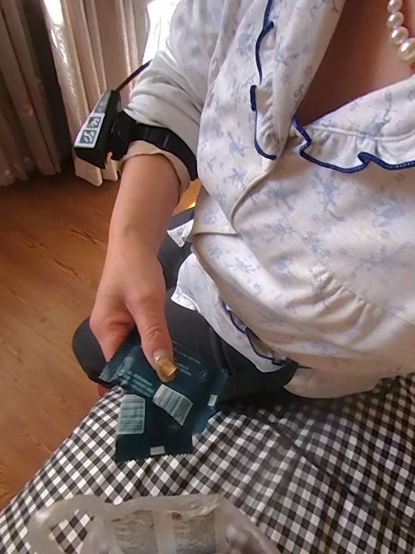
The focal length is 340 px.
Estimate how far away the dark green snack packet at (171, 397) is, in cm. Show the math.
Edges: (115, 353), (215, 411)
Real span ≈ 8.6 cm
Apparent span = √((215 − 115)² + (411 − 353)²) = 116 px
Depth = focal length × real span / apparent span = 340 × 8.6 / 116 = 25.2 cm
